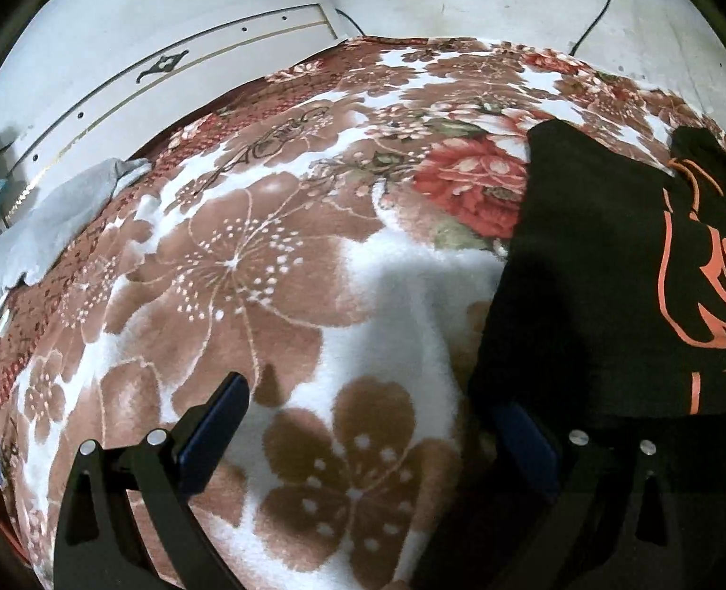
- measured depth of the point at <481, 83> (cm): 36
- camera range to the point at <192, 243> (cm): 21
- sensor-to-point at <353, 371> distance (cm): 12
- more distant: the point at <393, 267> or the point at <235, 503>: point at <393, 267>
